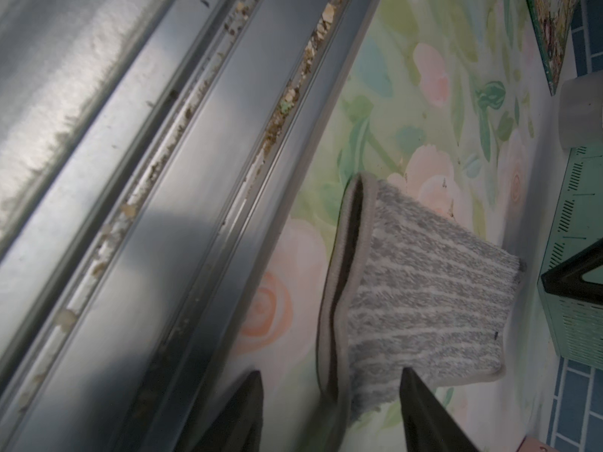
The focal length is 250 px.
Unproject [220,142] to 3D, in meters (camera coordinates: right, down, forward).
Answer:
(-0.027, -0.027, 0.092)

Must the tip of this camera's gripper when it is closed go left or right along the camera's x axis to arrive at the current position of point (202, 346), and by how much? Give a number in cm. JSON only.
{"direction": "left", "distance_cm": 4.3}

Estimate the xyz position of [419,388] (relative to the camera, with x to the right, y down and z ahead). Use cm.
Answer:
(3.8, 4.8, 7.6)

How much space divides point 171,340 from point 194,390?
1.9cm

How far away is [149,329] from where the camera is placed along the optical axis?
8.2 centimetres

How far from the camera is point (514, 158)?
0.826 feet

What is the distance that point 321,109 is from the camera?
11.4 centimetres

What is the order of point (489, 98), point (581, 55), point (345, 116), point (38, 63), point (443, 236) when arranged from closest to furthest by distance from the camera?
1. point (38, 63)
2. point (345, 116)
3. point (443, 236)
4. point (489, 98)
5. point (581, 55)

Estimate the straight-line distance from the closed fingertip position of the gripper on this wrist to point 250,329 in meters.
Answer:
0.033

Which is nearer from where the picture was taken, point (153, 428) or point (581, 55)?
point (153, 428)

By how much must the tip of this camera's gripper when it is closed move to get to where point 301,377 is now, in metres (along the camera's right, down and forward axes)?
(-0.009, 0.010, 0.020)

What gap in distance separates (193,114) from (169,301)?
0.057m

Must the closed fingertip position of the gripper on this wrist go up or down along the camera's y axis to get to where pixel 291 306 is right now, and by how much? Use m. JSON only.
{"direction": "up", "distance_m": 0.021}

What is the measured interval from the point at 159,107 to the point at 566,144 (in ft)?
1.775

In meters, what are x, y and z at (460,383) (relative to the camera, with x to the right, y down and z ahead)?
(0.133, 0.122, 0.196)

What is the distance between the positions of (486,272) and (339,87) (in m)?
0.197

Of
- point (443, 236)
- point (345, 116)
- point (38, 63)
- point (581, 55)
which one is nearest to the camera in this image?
point (38, 63)

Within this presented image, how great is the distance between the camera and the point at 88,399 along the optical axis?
75 millimetres

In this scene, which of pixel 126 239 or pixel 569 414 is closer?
pixel 126 239

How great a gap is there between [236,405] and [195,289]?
36 mm

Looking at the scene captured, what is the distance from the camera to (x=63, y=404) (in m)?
0.072

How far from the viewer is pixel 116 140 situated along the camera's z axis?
7.7cm

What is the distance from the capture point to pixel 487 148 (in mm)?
212

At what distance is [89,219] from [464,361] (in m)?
0.246

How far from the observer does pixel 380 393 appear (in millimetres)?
133

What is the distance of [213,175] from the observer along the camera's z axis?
9.1 cm
